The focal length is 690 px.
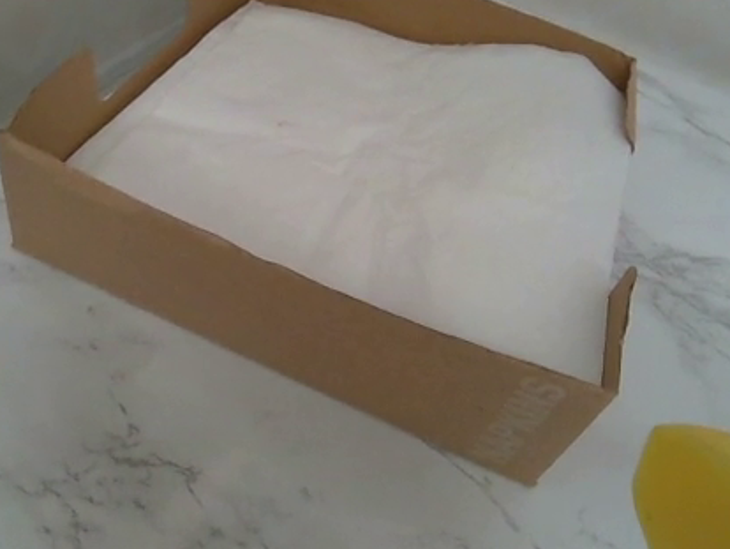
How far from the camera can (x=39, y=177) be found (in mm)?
214

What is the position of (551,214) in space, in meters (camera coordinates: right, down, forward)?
(0.072, -0.024, 0.280)

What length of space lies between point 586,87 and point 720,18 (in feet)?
0.682

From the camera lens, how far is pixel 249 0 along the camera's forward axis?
1.202 ft

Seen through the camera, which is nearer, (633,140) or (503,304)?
(503,304)

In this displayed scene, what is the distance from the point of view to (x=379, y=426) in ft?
0.782

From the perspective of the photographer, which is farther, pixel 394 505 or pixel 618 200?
pixel 618 200

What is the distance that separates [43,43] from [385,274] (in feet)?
0.725

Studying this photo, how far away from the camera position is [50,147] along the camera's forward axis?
0.241 metres

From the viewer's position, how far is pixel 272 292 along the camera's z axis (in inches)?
8.32

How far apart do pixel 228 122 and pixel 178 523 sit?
16.3cm

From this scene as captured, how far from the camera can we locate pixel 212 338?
0.241 m

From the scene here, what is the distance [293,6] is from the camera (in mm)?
366

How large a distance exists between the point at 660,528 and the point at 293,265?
6.56 inches

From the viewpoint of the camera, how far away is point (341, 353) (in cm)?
22.0

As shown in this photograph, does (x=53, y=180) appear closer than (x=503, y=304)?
Yes

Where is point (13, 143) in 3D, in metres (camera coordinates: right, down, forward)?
(-0.112, -0.041, 0.206)

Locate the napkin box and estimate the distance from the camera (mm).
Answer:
(305,330), 218 mm
